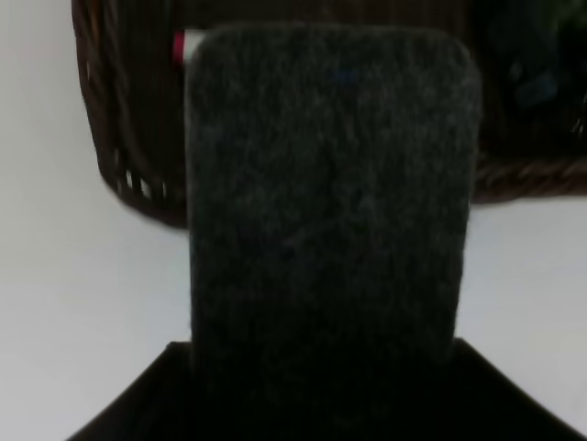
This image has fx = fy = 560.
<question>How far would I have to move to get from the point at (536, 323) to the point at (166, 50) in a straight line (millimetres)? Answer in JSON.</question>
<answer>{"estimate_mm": 279}</answer>
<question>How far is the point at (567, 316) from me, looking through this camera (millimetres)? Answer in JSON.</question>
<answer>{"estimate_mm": 365}</answer>
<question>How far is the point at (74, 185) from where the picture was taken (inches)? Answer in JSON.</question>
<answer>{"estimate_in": 11.8}</answer>
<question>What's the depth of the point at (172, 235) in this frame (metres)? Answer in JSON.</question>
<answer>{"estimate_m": 0.312}</answer>
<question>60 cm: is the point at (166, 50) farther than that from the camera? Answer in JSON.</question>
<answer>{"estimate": false}</answer>
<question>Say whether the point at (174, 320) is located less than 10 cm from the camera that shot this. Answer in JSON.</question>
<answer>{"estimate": false}</answer>
